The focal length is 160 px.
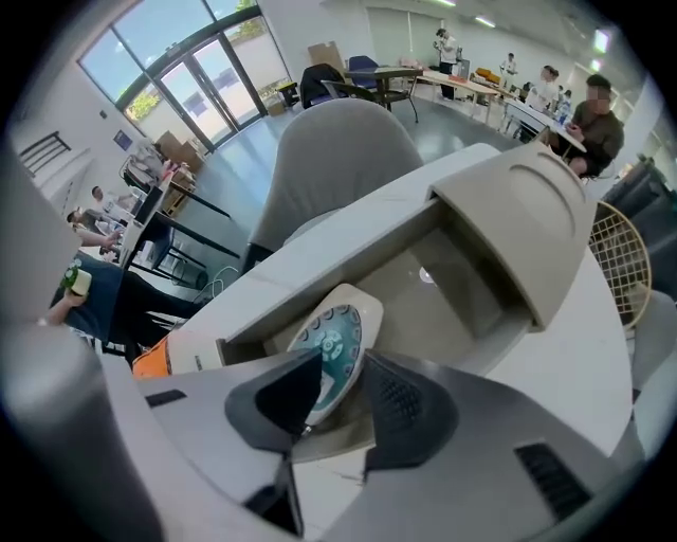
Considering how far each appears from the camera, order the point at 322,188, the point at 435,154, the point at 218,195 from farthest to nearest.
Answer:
the point at 218,195
the point at 435,154
the point at 322,188

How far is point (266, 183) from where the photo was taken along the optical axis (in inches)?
61.74

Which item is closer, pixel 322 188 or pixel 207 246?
pixel 322 188

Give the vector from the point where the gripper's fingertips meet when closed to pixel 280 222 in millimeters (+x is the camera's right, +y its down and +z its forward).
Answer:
(-173, -198, 333)

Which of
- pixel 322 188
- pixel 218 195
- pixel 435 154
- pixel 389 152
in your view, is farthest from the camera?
pixel 218 195

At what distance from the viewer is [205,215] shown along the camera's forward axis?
5.476ft

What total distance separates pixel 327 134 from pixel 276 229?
282 millimetres

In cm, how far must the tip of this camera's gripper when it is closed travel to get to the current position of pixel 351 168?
39.1

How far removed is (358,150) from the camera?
30.8 cm

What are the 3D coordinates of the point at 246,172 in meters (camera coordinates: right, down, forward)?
(-1.311, -1.381, 1.801)

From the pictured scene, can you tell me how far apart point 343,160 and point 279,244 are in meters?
0.297

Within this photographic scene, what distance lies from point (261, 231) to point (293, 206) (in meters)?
0.114

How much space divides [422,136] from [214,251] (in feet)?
8.480

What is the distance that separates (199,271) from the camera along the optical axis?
4.129 feet

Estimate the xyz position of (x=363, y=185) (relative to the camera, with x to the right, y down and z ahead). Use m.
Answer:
(0.055, -0.226, 0.386)

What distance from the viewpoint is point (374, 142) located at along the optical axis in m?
0.282

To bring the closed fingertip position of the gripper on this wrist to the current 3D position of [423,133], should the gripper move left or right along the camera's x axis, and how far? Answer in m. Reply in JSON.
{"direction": "right", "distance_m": 0.945}

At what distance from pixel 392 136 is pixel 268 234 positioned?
394 millimetres

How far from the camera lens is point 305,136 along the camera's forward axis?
291mm

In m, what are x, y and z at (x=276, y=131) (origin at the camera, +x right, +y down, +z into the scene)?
(-1.144, -2.449, 2.140)

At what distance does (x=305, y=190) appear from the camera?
0.400m

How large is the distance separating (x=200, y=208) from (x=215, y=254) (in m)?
1.191

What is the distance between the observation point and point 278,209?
1.350 ft

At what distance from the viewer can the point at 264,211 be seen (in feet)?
1.312

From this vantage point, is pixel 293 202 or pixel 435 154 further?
pixel 435 154

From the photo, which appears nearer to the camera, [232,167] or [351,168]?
[351,168]
